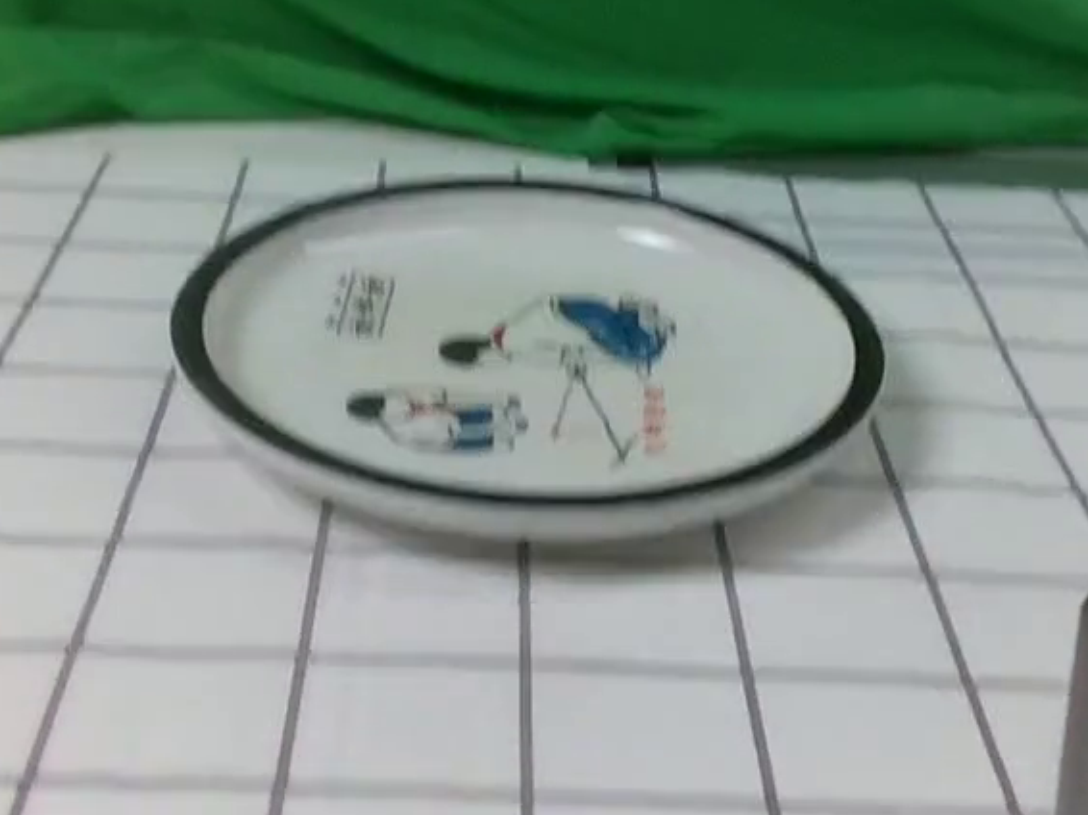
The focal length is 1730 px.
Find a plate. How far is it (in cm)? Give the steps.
Position in the image: (544, 362)
Opposite edges: (174, 342), (880, 380)
Size in pixels = sqrt((880 - 174)^2 + (380 - 342)^2) = 707 px
Real size: about 18.2 cm
Depth = focal length * real size / size in pixels = 1730 * 18.2 / 707 = 44.5 cm
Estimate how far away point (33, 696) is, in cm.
35.2
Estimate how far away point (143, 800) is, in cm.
32.9
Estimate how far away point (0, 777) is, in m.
0.332
